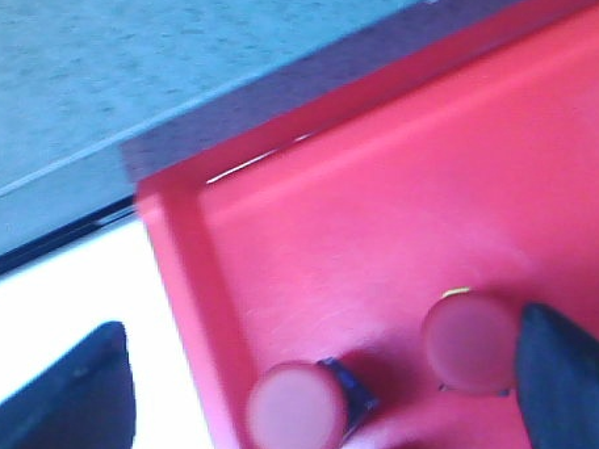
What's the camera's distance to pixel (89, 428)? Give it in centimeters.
9.8
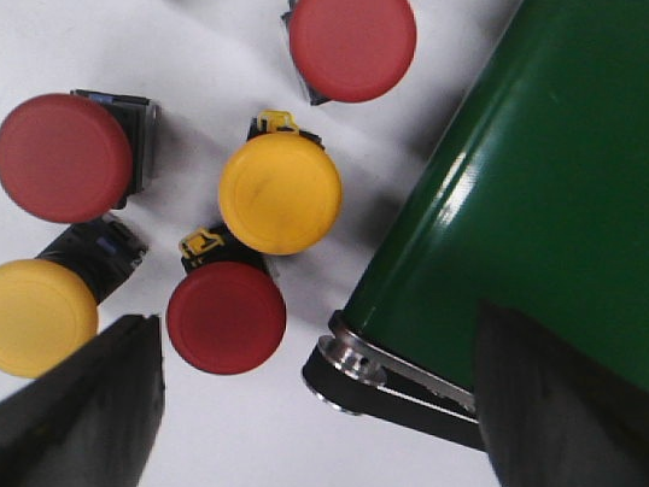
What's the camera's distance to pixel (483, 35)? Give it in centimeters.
24.8
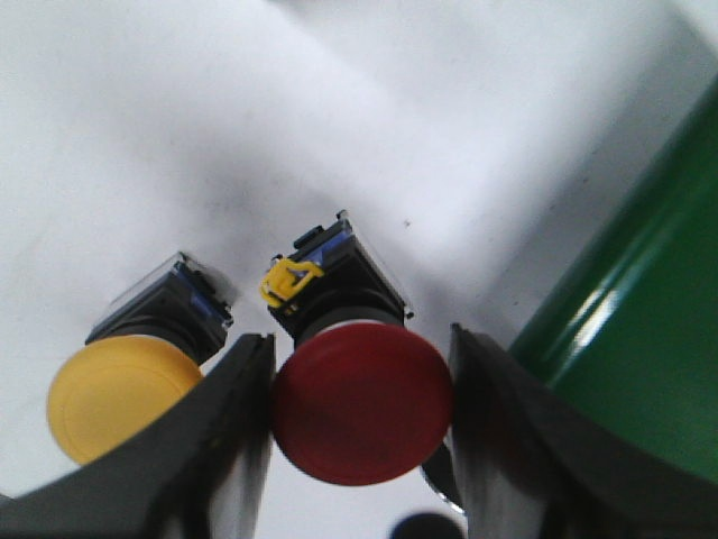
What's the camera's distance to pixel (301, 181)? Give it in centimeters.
20.5
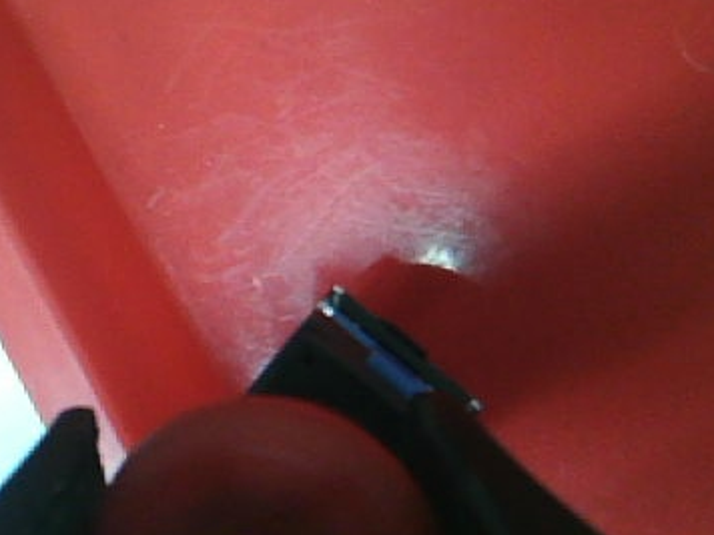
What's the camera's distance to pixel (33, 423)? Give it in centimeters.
21.0
